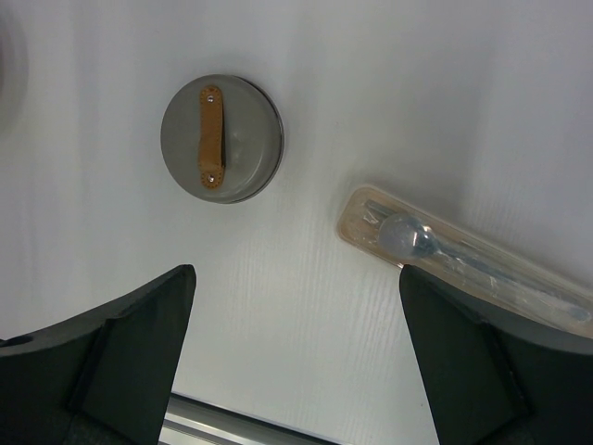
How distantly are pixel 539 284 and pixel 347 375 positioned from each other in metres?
0.17

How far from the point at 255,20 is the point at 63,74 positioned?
20.4 centimetres

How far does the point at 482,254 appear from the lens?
27.4cm

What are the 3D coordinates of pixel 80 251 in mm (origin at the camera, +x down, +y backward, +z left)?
(27, -380, 233)

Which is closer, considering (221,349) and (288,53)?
(288,53)

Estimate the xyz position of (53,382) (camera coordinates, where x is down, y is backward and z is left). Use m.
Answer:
(0.028, -0.065, 0.045)

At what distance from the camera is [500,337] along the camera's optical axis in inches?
3.00

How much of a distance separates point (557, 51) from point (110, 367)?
0.32 m

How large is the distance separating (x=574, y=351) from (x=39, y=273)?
47.8cm

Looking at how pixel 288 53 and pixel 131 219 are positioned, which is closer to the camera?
pixel 288 53

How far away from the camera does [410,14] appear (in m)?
0.27

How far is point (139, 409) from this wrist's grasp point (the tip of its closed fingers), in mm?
73

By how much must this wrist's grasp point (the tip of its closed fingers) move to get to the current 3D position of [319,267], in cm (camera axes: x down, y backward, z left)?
(1.6, -16.8, -1.8)

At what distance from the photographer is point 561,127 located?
0.26m

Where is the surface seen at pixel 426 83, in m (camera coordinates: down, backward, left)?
(-0.108, -0.274, -0.096)

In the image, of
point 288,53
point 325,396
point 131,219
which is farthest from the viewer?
point 131,219

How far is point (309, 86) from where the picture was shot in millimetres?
296

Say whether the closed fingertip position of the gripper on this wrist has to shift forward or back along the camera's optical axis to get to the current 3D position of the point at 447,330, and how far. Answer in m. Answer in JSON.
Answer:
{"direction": "back", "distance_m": 0.047}

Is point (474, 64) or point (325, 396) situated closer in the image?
point (474, 64)

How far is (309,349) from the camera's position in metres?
0.33

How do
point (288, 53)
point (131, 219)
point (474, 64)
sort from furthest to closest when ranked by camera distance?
point (131, 219), point (288, 53), point (474, 64)

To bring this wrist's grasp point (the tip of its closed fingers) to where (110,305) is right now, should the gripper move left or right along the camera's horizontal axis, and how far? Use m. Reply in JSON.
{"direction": "left", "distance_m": 0.050}

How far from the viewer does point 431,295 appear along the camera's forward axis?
0.12 meters

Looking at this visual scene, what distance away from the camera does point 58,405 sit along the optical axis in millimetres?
66

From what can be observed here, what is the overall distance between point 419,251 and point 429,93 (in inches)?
4.76

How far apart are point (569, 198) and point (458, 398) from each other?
236mm

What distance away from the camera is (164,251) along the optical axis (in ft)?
1.16
